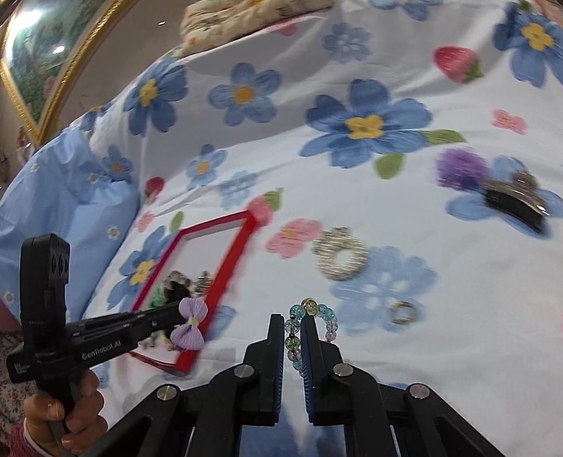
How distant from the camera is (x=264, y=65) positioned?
19.91 inches

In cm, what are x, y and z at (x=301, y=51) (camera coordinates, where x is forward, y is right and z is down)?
(47.4, 4.0, -41.3)

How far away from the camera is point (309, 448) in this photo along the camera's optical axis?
0.437 feet

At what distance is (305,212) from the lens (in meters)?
0.384

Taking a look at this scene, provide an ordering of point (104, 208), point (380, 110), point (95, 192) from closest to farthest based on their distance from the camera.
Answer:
point (380, 110)
point (104, 208)
point (95, 192)

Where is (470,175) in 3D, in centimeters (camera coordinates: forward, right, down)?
(25.3, 24.2, -7.7)

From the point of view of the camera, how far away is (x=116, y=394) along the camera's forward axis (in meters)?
0.244

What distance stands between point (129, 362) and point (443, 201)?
513 mm

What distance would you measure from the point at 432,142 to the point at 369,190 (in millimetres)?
168

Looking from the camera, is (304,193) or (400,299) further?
(304,193)

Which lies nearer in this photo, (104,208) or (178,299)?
(178,299)

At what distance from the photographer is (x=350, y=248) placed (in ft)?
0.937

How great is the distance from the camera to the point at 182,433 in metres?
0.050

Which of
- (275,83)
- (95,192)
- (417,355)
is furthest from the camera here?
(95,192)

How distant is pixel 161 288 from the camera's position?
16.20 inches

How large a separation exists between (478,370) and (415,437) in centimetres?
14.7

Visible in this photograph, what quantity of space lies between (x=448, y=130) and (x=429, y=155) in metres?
0.095

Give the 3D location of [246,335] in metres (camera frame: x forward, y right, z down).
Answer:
(0.260, -0.040, 0.119)

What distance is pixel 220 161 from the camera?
24.80 inches

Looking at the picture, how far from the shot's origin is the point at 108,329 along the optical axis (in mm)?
142

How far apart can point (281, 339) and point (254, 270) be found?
25.4cm

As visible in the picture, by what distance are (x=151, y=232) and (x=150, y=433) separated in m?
0.699

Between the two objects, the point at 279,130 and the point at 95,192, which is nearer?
the point at 279,130
